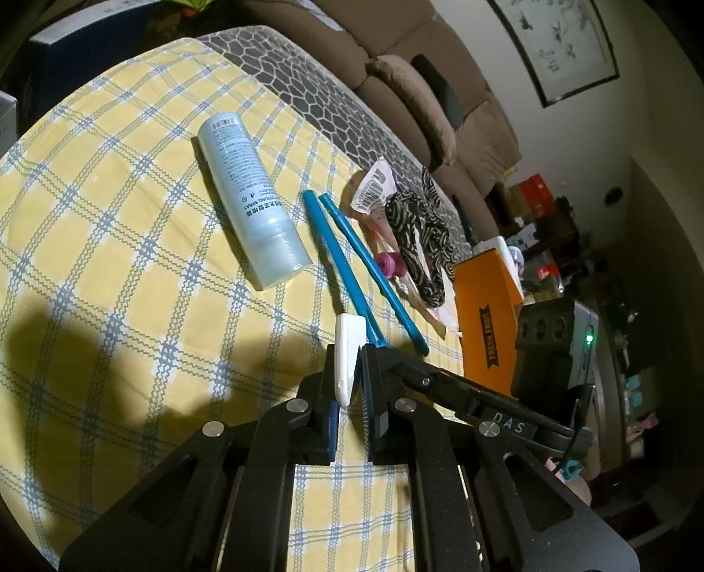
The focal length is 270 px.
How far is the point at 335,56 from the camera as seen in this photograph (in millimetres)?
694

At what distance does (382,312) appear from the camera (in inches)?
9.80

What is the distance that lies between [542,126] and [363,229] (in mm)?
2319

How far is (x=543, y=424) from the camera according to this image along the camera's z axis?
0.327 feet

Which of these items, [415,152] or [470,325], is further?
[415,152]

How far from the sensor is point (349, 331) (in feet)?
0.37

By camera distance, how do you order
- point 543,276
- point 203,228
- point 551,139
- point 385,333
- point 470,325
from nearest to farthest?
point 203,228 → point 385,333 → point 470,325 → point 543,276 → point 551,139

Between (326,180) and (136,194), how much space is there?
0.18m

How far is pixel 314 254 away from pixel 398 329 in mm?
113

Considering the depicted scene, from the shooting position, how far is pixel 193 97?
0.16m

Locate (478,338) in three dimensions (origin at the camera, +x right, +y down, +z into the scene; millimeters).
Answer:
(191, 80, 369)

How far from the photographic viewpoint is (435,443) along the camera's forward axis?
0.199ft

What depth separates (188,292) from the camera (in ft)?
0.40

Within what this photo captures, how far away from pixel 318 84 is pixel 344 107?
6.1cm

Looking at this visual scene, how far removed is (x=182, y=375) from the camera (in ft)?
0.35

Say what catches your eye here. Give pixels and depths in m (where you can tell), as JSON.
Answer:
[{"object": "white comb", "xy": [348, 352], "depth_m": 0.105}, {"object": "sofa", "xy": [400, 33]}, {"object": "orange box", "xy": [489, 317], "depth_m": 0.370}, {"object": "pale blue spray bottle", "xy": [249, 198], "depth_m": 0.141}]

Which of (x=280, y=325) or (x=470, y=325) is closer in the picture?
(x=280, y=325)

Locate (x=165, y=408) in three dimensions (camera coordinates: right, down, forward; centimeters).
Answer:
(-8.3, 5.6, 9.3)
